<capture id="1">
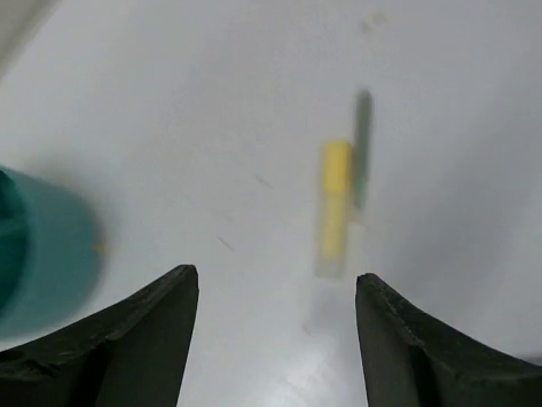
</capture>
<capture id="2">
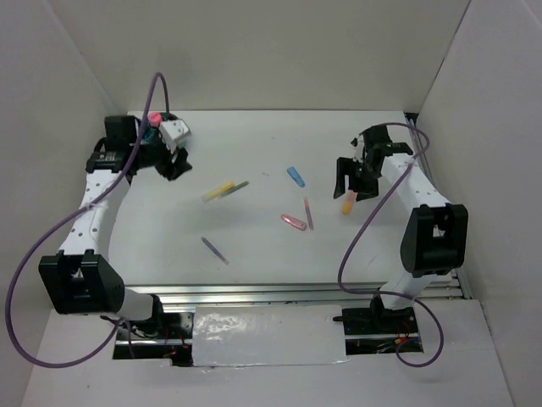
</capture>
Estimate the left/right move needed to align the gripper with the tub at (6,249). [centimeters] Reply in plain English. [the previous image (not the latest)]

22.7 centimeters left to line up with the tub at (6,249).

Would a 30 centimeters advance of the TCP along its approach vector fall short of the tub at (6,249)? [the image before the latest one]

No

